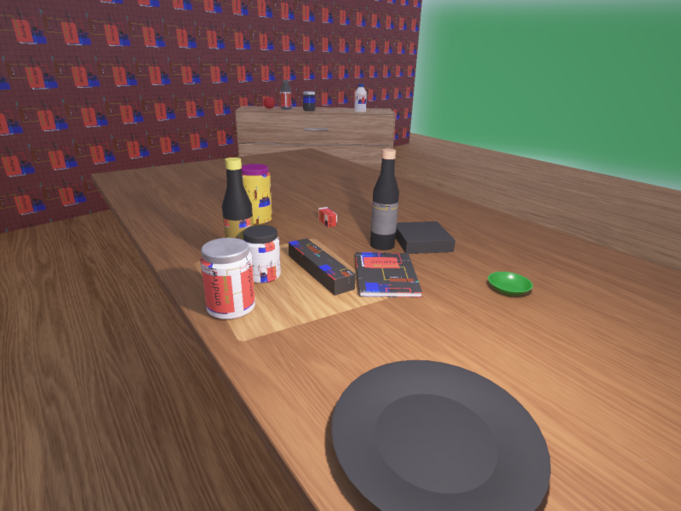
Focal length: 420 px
Can you tell me whether the book seen at <386, 275> or the box seen at <327, 217> is closer to the camera?

the book

What depth does the camera see the bottle seen at <385, 204> at, in mm?

957 millimetres

Tell me the distance from the camera to the spot at pixel <423, 480>. I need it in mm.

460 millimetres

Is it the spot at pixel <291, 259> or the spot at pixel <428, 364> that's closer to the camera?

the spot at pixel <428, 364>

Distance of the spot at pixel <83, 353> from the lens, in mm?

1676 millimetres

What's the camera's distance to the spot at pixel <411, 226>, in mm?

1061 millimetres

camera to the spot at pixel <8, 487> distance pls
I need it in mm.

1159 millimetres

